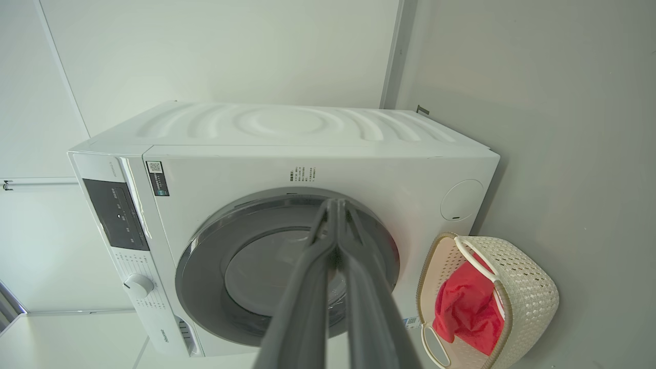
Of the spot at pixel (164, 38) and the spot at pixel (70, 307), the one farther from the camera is the spot at pixel (70, 307).
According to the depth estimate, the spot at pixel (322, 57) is 75.5 cm from the camera.
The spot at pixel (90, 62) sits 63.6 cm from the camera.
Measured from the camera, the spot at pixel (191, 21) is 64.1 cm away.
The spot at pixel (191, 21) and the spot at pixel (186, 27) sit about 2.2 cm from each other.
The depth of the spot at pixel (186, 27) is 64.4 cm.
